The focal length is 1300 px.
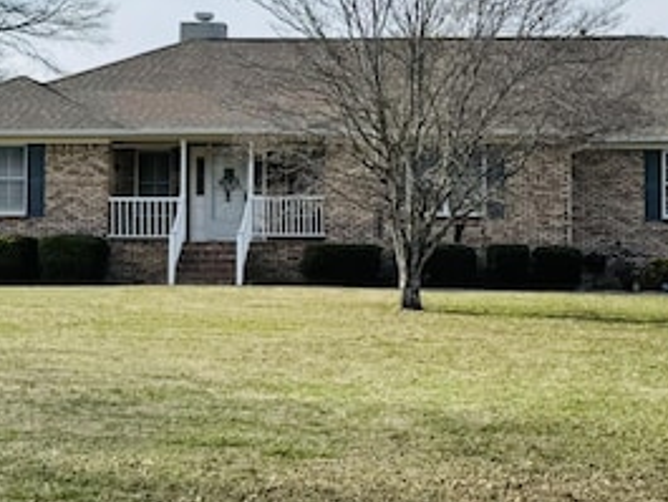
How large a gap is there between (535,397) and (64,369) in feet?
12.7

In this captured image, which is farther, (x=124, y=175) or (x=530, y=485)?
(x=124, y=175)

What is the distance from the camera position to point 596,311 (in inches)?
704

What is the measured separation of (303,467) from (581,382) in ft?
13.5

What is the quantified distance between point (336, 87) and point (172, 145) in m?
9.07

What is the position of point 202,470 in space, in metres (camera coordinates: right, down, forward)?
(-0.70, 1.17, 7.05)

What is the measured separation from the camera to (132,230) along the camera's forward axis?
1018 inches

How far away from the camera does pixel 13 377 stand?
1032cm

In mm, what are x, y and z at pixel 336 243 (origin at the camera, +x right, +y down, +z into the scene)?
(55, -150, 24579)

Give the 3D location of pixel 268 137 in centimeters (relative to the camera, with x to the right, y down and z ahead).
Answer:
(-121, -211, 2409)

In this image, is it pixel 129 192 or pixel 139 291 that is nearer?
pixel 139 291

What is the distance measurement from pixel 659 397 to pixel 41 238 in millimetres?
17021

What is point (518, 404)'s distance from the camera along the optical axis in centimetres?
939

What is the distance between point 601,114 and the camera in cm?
2165

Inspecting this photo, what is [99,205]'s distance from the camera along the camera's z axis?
84.7 ft

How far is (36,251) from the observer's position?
963 inches

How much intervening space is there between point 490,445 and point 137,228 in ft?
61.3

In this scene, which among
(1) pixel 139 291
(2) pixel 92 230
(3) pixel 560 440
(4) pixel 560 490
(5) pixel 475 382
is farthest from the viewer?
(2) pixel 92 230

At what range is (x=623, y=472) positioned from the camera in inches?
281

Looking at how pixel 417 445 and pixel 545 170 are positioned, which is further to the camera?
pixel 545 170

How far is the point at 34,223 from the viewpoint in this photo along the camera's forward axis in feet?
85.3

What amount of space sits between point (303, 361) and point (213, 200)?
617 inches

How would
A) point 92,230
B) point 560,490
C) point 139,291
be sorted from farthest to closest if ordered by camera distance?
point 92,230 > point 139,291 > point 560,490
